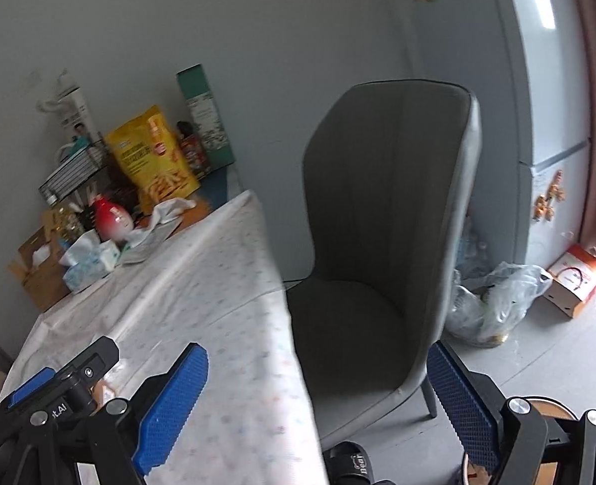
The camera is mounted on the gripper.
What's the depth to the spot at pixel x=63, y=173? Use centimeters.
Approximately 78.4 cm.

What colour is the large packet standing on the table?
Yellow

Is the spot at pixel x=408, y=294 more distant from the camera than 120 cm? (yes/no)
No.

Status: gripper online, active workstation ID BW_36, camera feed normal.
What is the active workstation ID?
BW_36

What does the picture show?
A robot gripper's view of a chair next to a cluttered, cloth-covered table in a room.

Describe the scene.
An upholstered chair stands beside a table draped in a light patterned cloth, with packets, bottles and other items crowded at the far end. Behind it are a plain wall and a pale fridge-like cabinet, with clear plastic bags on the floor nearby. Black gripper fingers with blue pads reach in from the bottom of the view.

